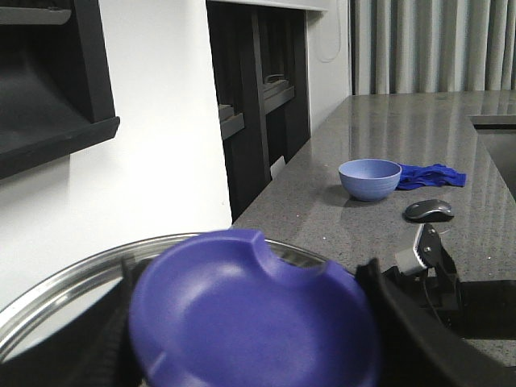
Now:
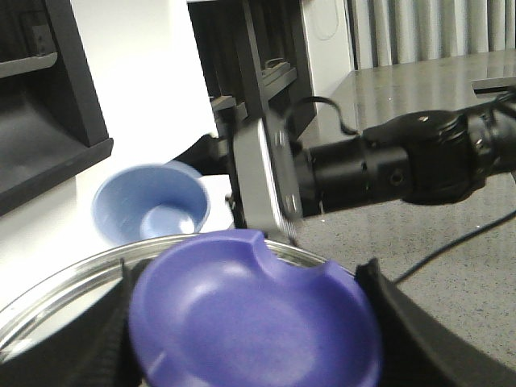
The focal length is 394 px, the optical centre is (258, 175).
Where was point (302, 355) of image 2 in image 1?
moved
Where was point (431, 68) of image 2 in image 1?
[428, 100]
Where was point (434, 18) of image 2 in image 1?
[434, 53]
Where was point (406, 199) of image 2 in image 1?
moved
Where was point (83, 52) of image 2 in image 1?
[99, 16]
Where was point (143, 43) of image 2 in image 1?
[158, 27]
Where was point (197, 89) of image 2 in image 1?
[206, 85]
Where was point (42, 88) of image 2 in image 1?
[47, 50]
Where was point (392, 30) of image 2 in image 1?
[392, 60]
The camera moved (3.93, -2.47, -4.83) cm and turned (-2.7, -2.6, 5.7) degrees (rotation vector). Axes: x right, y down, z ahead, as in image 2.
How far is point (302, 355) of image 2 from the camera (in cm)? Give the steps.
Match in image 1: it moved, so can't triangulate
Depth by eye ≈ 8.3 cm
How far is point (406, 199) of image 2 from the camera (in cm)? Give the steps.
Match in image 1: it moved, so can't triangulate
Depth by eye ≈ 31.4 cm
